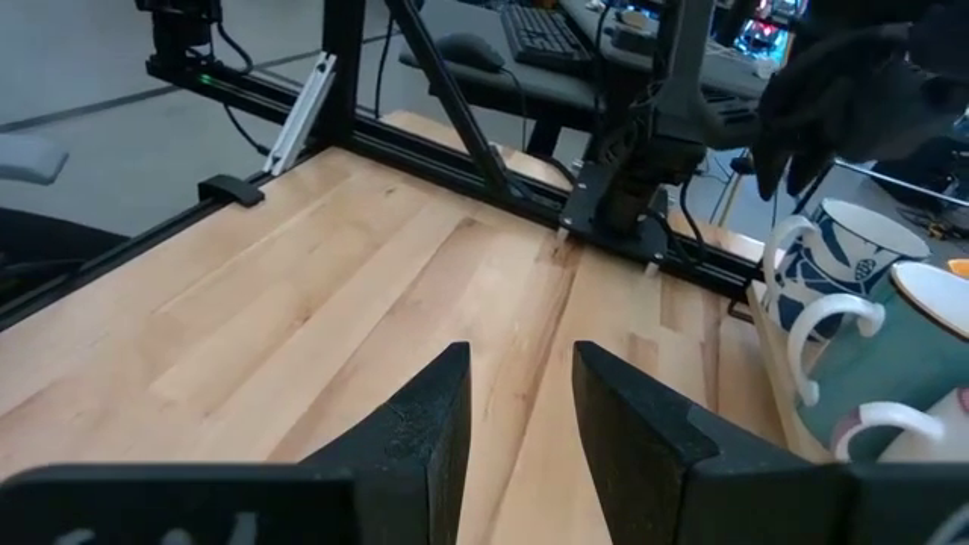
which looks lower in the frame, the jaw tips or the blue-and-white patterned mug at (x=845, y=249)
In the frame, the jaw tips appear lower than the blue-and-white patterned mug at (x=845, y=249).
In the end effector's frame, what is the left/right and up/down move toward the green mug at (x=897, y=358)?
It's 24.8 cm right and 9.9 cm down.
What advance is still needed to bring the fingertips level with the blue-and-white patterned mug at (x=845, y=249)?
About 26.5 cm along the axis.
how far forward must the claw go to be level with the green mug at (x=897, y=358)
16.8 cm ahead.
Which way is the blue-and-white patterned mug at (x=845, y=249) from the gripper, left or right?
I'd say right.
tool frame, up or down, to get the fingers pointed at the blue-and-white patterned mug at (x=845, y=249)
Shift down.
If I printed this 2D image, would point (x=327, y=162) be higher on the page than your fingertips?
Yes.
